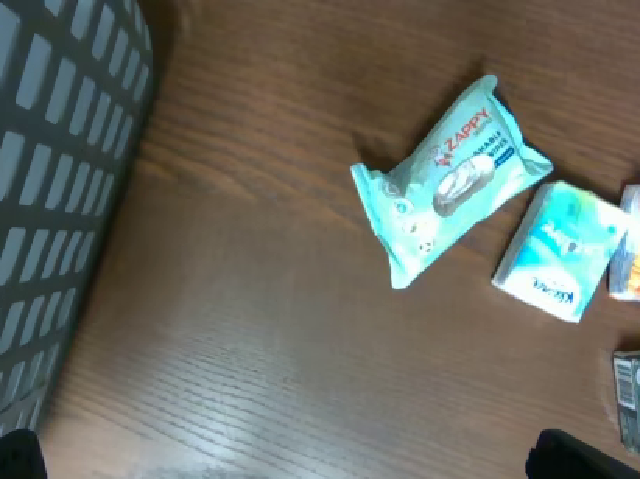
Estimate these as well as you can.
Measured against the claw, the teal wipes pack seen at (472, 165) lies right.
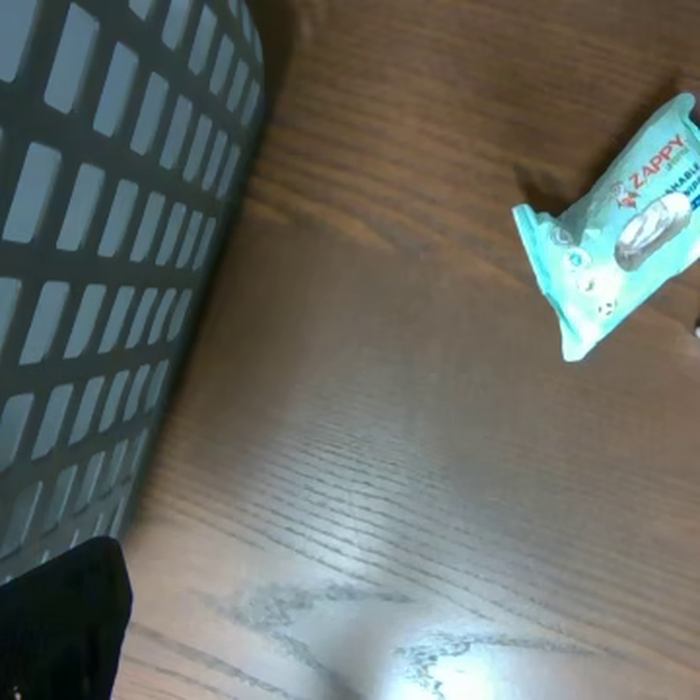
Measured against the claw, the teal tissue pack seen at (664, 207) lies right.
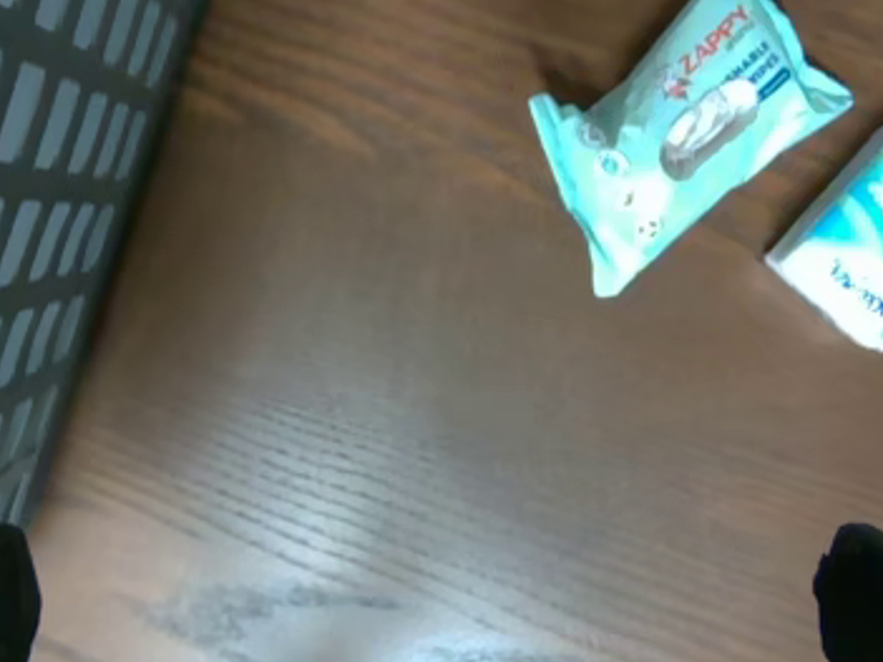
Measured against the claw, the teal tissue pack seen at (723, 96) lies right.
